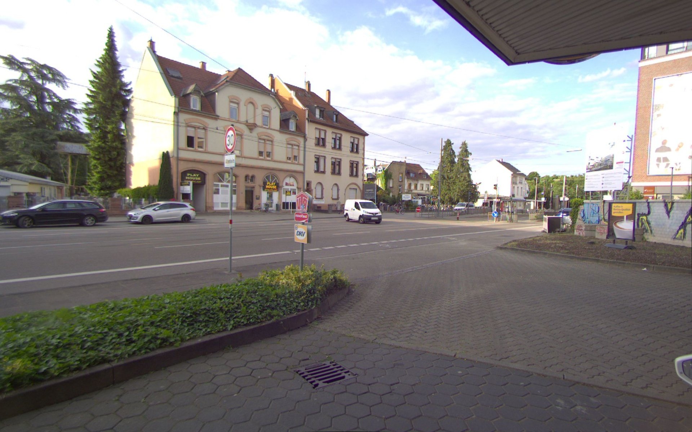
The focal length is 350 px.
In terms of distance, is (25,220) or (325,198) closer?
(25,220)

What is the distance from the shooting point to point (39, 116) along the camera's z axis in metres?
62.6

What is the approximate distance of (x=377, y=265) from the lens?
988cm

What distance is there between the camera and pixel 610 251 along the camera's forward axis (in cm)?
1042

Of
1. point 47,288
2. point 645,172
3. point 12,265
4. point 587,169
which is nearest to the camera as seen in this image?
point 47,288

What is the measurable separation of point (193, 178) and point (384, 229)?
873 inches

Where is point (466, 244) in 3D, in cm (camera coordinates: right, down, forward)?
(494, 107, 1488)

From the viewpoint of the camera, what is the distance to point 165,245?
1229 centimetres

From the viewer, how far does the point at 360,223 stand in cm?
2532

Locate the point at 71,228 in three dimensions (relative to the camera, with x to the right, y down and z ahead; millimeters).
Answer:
(-13545, 463, 17360)

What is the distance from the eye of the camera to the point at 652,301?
5.78 metres

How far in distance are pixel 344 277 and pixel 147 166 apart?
35213mm

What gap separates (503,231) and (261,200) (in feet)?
87.9

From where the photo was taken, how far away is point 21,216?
18930 mm

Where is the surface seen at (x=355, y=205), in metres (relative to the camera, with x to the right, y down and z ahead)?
(0.59, -0.99, 28.76)

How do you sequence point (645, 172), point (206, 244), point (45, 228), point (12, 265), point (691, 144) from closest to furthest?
1. point (12, 265)
2. point (206, 244)
3. point (45, 228)
4. point (691, 144)
5. point (645, 172)

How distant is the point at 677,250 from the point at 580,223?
8018 mm

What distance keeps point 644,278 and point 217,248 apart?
11632 mm

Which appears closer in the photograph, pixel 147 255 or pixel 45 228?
pixel 147 255

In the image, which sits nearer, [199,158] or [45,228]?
[45,228]

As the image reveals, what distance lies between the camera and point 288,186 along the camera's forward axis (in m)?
43.3

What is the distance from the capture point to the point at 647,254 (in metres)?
9.73

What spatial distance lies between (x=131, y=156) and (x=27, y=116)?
4416 cm
